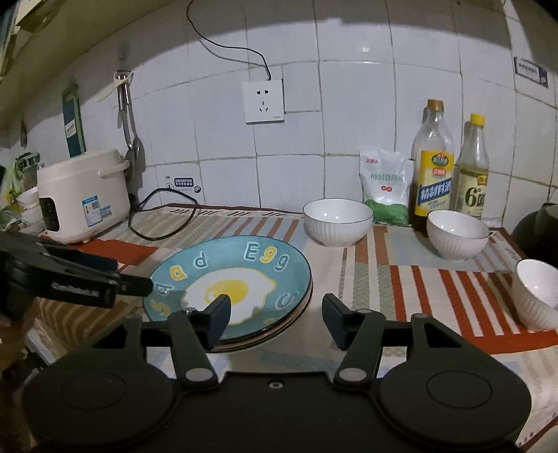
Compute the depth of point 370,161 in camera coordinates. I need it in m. Roughly 0.491m.
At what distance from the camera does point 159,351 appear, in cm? 25.2cm or so.
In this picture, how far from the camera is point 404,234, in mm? Somewhere near 454mm.
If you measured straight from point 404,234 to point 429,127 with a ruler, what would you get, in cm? Approximately 21.7cm.
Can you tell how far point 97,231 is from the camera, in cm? 53.9cm, roughly.
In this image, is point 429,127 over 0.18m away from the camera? Yes
